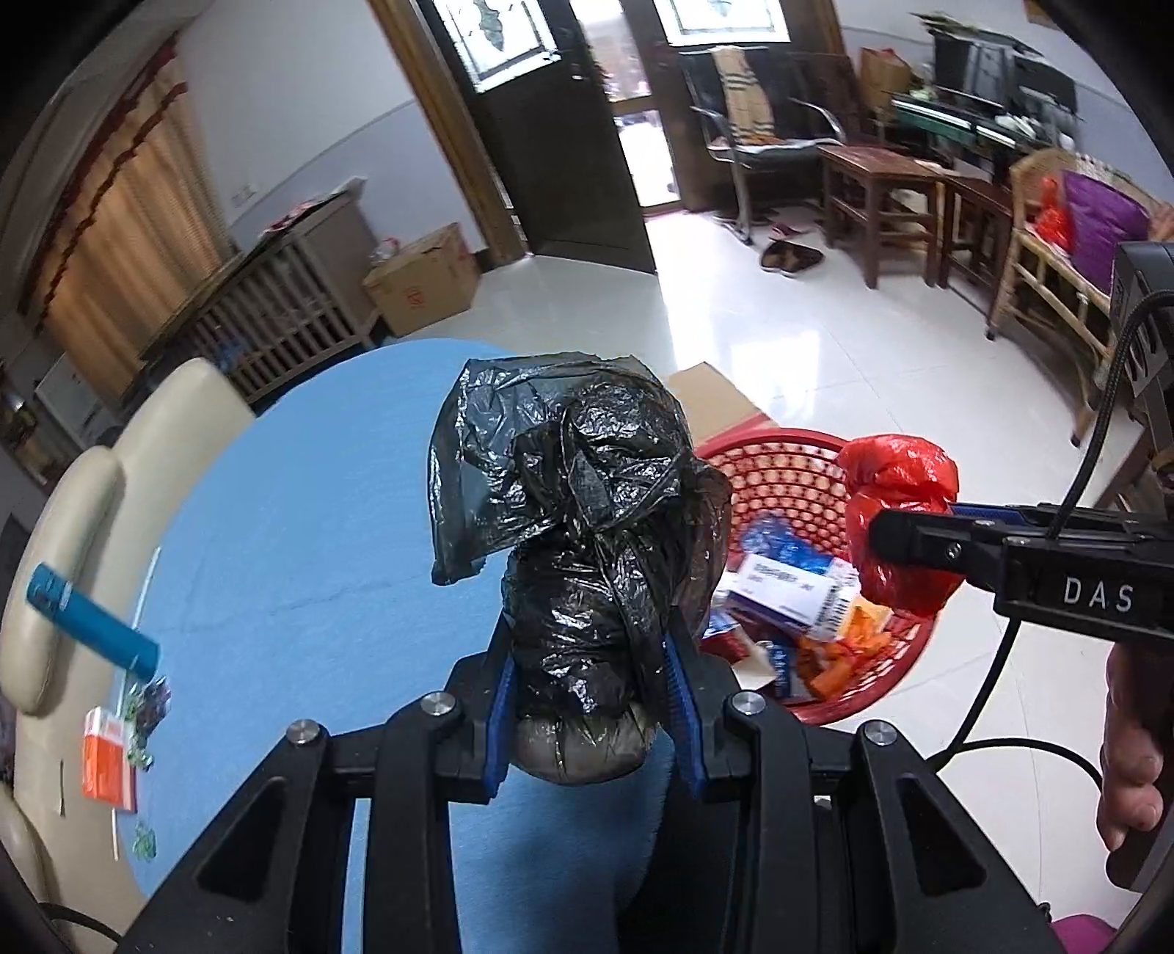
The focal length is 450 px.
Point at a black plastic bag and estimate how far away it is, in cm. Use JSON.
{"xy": [564, 459], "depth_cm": 9.4}
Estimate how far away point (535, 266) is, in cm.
214.0
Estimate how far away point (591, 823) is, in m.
0.187
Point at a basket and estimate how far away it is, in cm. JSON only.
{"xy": [784, 472], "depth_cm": 37.3}
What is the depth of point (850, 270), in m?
1.384
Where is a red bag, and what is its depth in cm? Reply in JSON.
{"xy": [890, 472], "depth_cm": 13.7}
